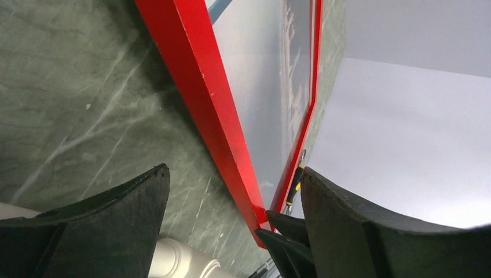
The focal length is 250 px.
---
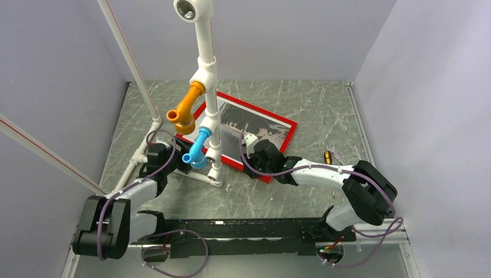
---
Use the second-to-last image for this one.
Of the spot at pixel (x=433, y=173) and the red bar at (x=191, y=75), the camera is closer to the red bar at (x=191, y=75).
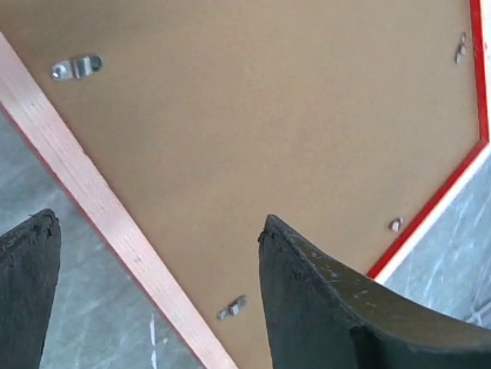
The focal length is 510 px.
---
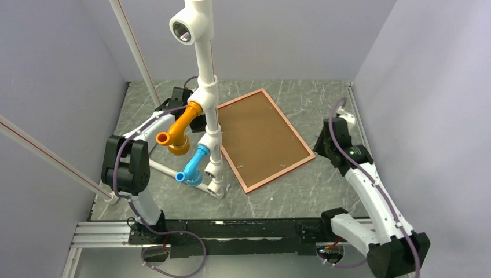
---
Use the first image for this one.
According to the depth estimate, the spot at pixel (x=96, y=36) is 4.9 inches from the camera.
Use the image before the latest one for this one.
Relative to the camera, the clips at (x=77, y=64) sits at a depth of 8.0 inches.
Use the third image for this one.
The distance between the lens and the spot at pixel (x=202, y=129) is 10.3 inches.
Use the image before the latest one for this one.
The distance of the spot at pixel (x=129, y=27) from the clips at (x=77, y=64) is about 1.2 inches.
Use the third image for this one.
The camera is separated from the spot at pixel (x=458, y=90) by 17.0 inches.
